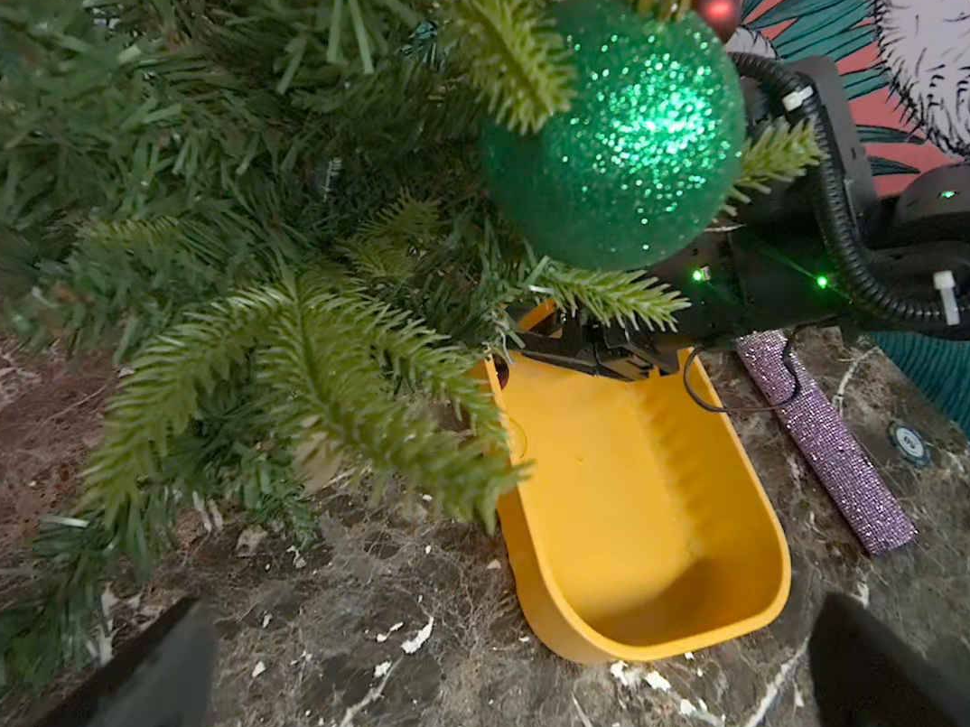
In which direction and by how much should the end effector translate sideways to align with the green ball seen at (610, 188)? Tell me briefly. Should be 0.019 m right.
Determine if the end effector, advanced 0.11 m along its pointing direction, would still be short of the green ball. Return a boolean. false
